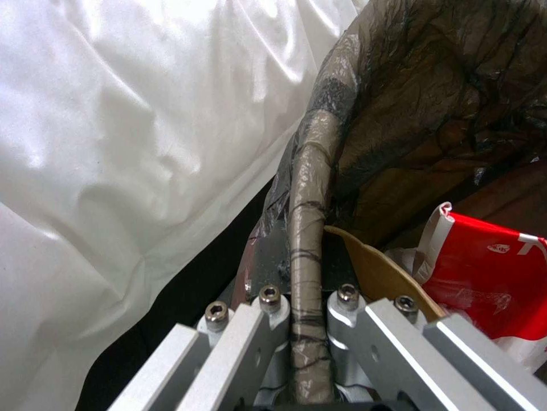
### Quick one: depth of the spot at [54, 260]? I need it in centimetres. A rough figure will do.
19 cm

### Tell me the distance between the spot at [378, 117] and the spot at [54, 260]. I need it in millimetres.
229 mm

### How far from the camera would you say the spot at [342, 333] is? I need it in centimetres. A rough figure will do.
10 cm

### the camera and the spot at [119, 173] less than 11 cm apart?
no

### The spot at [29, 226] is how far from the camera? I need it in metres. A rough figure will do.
0.18 m

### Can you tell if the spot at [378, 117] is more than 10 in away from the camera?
no

